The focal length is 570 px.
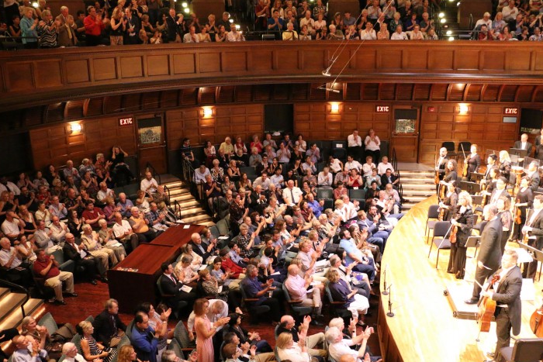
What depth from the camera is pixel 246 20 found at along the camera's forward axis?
16.2m

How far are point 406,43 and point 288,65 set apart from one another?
127 inches

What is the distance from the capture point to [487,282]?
699cm

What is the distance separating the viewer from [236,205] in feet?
39.4

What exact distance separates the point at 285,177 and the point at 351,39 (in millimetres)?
4149

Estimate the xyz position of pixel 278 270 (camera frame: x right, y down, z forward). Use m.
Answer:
(0.13, 1.55, 9.89)

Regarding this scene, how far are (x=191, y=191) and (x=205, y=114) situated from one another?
8.57ft

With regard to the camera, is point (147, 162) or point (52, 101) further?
point (147, 162)

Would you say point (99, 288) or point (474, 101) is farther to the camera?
point (474, 101)

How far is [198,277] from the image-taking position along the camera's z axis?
354 inches

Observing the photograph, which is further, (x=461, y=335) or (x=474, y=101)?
(x=474, y=101)

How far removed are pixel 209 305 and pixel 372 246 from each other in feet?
14.2

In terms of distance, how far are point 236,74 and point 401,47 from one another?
4490 mm

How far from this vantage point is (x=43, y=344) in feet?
23.7

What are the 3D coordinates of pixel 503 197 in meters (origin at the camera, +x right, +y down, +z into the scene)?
(3.77, 0.27, 9.27)

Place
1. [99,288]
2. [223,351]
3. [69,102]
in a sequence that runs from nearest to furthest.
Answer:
1. [223,351]
2. [99,288]
3. [69,102]

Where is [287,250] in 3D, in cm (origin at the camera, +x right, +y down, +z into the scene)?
(30, 130, 1059)

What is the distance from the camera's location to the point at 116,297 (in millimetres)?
9325

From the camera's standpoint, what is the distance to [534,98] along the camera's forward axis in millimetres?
16160

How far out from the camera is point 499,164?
1274 centimetres

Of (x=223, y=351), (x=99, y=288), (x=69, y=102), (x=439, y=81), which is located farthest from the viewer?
(x=439, y=81)

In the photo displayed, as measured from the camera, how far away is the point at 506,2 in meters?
16.3

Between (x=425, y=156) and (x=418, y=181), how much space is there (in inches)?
61.7
